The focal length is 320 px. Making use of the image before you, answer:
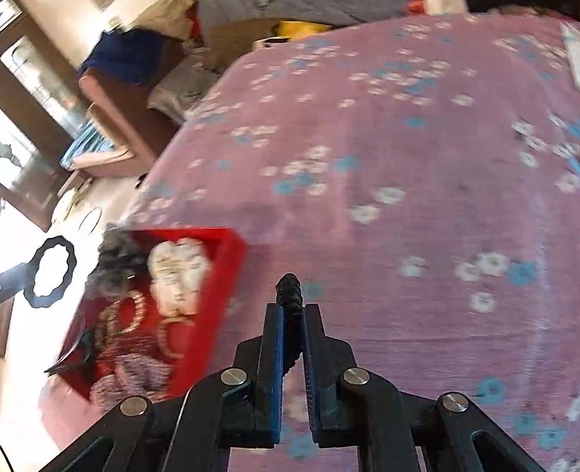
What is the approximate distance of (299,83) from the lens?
521mm

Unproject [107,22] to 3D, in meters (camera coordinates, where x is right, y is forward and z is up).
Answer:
(-1.698, 2.148, 1.976)

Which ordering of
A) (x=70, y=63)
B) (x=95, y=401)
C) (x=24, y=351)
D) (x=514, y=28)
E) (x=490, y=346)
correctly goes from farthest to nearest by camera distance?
(x=70, y=63) > (x=24, y=351) > (x=514, y=28) > (x=95, y=401) > (x=490, y=346)

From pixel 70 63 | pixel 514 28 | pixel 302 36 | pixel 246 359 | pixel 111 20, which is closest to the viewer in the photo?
pixel 246 359

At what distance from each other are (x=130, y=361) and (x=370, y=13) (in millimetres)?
1606

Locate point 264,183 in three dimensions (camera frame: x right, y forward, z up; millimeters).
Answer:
(-33, 404, 67)

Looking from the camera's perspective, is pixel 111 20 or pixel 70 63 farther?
pixel 70 63

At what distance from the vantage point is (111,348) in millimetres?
318

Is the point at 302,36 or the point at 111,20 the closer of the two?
the point at 302,36

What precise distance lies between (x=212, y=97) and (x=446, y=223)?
552mm

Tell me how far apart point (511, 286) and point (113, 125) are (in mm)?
2116

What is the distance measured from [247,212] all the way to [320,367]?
318 millimetres

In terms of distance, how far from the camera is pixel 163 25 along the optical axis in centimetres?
157.1

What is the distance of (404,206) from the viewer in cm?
30.0

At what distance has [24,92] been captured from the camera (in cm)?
230.2

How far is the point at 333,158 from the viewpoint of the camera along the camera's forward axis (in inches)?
14.89

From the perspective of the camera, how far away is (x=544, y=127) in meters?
0.269

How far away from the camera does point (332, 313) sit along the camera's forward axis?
0.892ft

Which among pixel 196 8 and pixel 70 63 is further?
pixel 70 63

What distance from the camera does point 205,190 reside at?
1.480 ft

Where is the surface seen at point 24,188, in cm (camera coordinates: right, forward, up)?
(-283.6, 255.3, 49.3)

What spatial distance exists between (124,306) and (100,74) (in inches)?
64.37

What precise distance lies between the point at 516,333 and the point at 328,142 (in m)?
0.308
